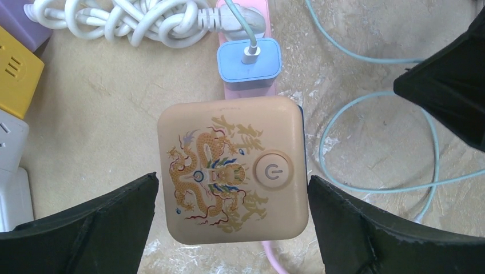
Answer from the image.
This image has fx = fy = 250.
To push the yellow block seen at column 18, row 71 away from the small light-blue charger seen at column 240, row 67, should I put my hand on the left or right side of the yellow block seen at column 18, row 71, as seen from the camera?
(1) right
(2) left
1
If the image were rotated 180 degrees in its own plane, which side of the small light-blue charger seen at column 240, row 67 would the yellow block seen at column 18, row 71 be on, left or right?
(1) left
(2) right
2
